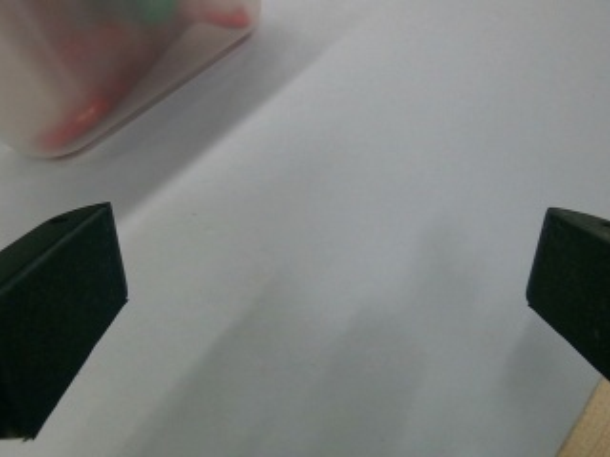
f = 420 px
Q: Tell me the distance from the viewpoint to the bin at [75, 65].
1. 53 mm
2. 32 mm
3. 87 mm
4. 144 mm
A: 4.
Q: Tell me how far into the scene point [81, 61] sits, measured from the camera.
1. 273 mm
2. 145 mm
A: 2.
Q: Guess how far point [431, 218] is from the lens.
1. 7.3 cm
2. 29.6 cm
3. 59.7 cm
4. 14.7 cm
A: 4.
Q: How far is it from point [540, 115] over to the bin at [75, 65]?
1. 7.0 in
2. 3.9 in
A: 1.
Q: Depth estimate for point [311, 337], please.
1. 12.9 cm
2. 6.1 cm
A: 1.
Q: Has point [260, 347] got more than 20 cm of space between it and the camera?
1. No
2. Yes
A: 1.
